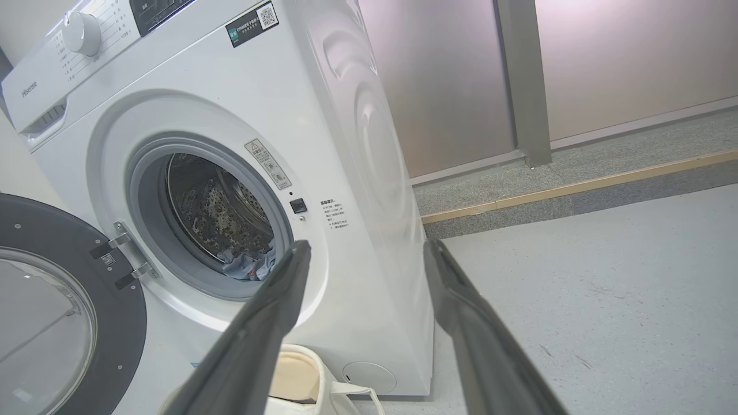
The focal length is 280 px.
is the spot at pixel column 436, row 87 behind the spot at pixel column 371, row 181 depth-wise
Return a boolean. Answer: true
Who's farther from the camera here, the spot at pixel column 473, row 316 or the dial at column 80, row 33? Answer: the dial at column 80, row 33
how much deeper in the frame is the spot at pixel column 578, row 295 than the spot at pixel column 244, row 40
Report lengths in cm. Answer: 32.4 cm
